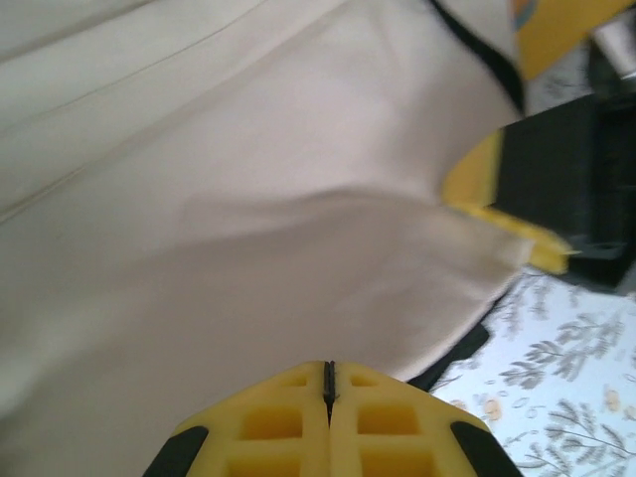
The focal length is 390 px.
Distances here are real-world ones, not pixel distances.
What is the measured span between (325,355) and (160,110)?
14.6 cm

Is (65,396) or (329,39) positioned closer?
(65,396)

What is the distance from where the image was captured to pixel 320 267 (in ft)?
0.681

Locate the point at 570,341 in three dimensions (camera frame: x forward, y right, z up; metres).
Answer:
(0.256, 0.167, -0.068)

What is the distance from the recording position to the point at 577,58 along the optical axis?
10.79 inches

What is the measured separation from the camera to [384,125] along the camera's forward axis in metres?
0.226

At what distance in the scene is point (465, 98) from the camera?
0.772 feet

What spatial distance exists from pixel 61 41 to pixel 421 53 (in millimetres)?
186

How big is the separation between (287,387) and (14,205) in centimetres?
16.2

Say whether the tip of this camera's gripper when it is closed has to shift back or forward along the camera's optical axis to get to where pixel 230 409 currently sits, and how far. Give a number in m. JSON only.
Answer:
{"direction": "back", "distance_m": 0.025}

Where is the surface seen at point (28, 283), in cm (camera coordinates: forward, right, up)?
(17.0, -13.0, -2.0)

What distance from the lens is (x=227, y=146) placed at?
19.9 centimetres

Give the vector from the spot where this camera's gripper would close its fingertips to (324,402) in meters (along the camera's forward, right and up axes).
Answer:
(-0.023, -0.001, 0.004)

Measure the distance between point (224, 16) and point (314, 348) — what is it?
0.172 meters

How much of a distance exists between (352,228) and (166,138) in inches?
4.18

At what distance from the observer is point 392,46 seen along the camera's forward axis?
0.742 feet

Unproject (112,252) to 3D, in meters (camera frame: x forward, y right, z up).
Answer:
(0.182, -0.099, -0.007)

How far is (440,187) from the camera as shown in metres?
0.230

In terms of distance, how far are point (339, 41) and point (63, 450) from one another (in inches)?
9.75

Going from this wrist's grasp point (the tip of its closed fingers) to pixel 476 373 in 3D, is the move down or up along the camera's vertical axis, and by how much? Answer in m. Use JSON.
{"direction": "down", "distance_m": 0.047}

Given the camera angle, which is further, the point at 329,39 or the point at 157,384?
the point at 329,39

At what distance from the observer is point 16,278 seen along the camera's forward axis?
16.8 cm

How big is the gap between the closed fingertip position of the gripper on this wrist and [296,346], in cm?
10.5

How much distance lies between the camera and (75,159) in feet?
0.573

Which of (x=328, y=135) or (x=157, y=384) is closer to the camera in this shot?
(x=157, y=384)
